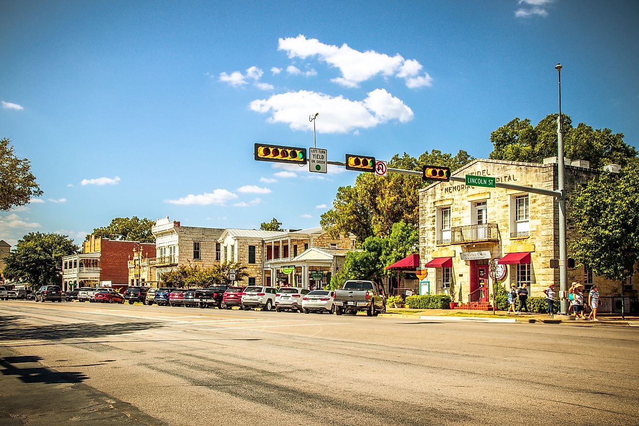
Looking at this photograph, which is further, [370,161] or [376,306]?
[376,306]

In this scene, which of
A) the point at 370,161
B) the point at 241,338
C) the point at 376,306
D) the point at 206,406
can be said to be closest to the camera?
the point at 206,406

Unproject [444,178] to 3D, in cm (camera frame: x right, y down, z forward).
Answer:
(483, -134, 2295)

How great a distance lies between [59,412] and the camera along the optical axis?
24.7ft

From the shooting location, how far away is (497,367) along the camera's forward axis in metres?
11.0

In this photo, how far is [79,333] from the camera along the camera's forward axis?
1912 cm

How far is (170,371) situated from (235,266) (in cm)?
5134

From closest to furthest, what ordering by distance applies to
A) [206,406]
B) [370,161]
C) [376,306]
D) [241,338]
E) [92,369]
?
[206,406], [92,369], [241,338], [370,161], [376,306]

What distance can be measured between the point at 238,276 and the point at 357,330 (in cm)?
4117

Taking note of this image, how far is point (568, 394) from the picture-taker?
8.41m

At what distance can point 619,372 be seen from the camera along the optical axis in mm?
10484

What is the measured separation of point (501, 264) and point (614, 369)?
2295 cm

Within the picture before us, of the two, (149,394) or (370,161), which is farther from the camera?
(370,161)

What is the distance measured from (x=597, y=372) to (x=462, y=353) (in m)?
3.33

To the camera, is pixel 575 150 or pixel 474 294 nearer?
pixel 474 294

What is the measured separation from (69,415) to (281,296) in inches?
1186

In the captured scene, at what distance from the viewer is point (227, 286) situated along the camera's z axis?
47344 millimetres

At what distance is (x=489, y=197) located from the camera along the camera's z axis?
36.0 metres

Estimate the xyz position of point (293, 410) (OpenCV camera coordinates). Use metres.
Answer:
(-0.33, 2.48, 7.43)

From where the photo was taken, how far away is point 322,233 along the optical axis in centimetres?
6375

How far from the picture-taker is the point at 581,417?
707cm

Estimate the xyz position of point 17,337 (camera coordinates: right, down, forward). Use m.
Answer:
(-9.38, 3.86, 18.42)

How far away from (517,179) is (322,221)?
2549 centimetres
